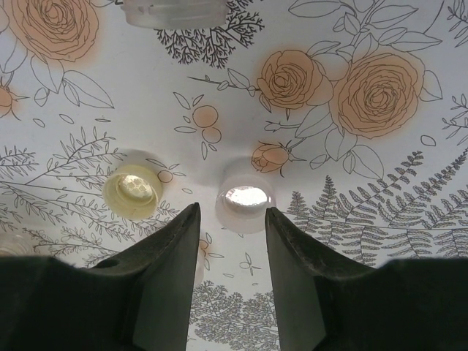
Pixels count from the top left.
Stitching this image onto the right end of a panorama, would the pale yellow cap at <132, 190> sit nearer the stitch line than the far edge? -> yes
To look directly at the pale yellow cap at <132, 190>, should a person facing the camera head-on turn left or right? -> right
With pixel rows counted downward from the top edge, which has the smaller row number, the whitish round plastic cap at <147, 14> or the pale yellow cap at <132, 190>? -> the whitish round plastic cap
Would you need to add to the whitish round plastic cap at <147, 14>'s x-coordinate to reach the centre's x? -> yes
